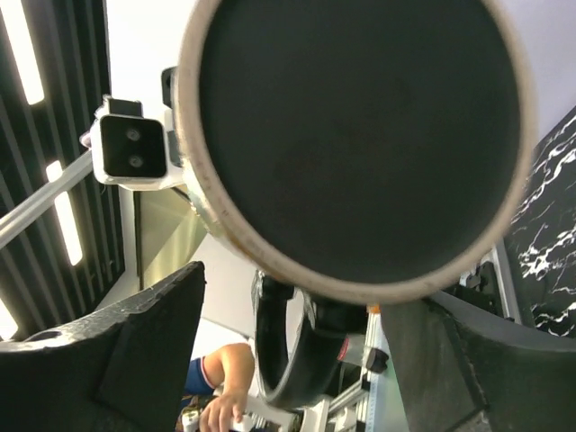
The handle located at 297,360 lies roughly 0.043 m from the fingertips.
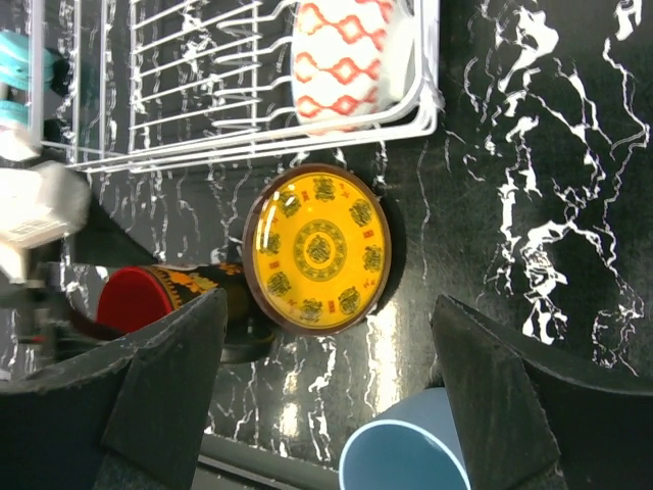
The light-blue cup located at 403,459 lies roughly 0.179 m from the fingertips.
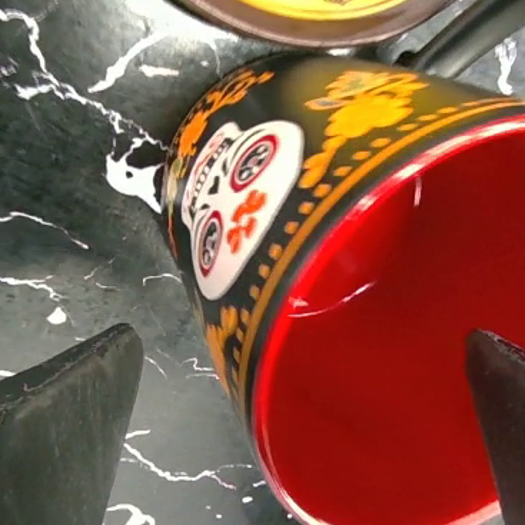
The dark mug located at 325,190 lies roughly 0.062 m from the fingertips.
